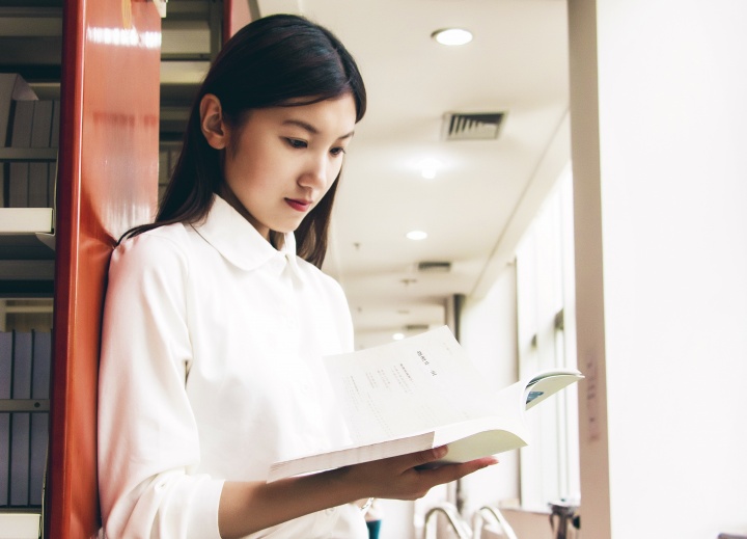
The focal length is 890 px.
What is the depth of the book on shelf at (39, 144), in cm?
106.2
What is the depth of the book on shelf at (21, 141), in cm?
106.3
